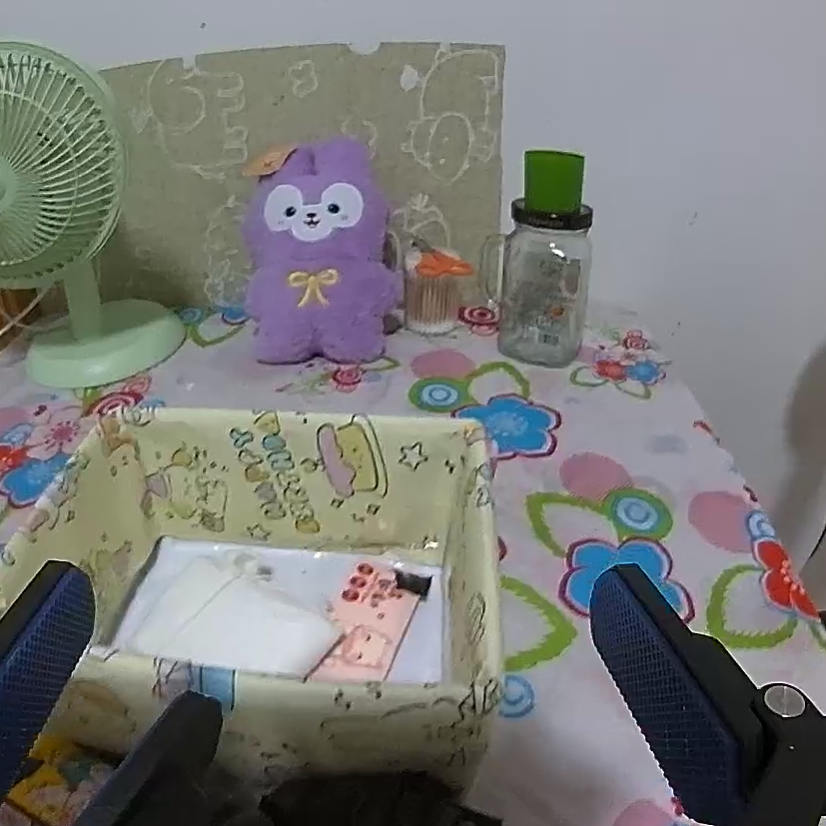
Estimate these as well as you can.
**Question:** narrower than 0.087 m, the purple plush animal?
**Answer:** no

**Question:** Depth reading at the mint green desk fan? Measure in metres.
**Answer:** It's about 0.393 m away.

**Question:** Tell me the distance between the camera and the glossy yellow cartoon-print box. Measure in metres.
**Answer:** 0.312 m or so.

